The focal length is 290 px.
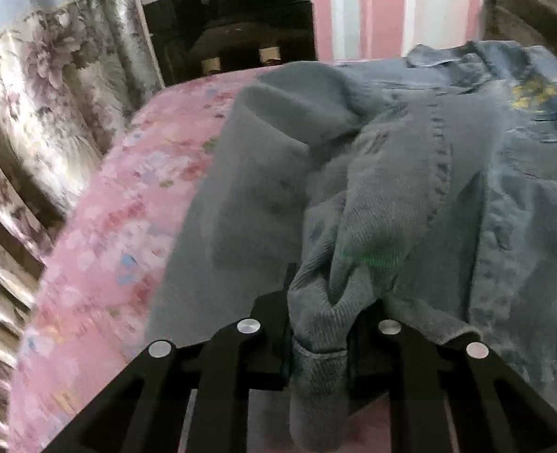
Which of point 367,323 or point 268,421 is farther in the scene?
point 268,421

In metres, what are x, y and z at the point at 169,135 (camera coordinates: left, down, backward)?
(0.141, -0.112, -0.339)

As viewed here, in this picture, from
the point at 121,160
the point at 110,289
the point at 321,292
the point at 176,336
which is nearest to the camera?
the point at 321,292

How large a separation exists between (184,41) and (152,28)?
80mm

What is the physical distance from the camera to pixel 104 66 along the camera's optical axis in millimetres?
458

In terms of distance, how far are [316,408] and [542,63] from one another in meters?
0.49

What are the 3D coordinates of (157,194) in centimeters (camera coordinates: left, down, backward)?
(11.9, -2.9, -26.6)

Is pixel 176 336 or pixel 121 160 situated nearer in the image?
pixel 176 336

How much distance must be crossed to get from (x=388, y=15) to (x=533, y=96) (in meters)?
0.63

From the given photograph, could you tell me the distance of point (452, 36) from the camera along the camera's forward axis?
68.9cm

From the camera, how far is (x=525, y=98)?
0.27 metres

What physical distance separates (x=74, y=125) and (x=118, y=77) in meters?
0.23

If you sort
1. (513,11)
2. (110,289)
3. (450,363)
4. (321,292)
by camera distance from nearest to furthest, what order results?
(450,363), (321,292), (110,289), (513,11)

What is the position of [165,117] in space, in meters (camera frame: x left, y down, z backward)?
(0.169, -0.153, -0.378)

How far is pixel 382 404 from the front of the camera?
0.410ft

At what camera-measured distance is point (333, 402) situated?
78mm

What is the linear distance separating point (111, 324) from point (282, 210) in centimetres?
15.4

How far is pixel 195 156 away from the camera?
297 mm

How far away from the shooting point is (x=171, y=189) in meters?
0.27

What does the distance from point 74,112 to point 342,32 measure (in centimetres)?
77.5

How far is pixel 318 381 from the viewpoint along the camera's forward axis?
0.08m

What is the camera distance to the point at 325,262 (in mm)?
96

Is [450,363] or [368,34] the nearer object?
[450,363]
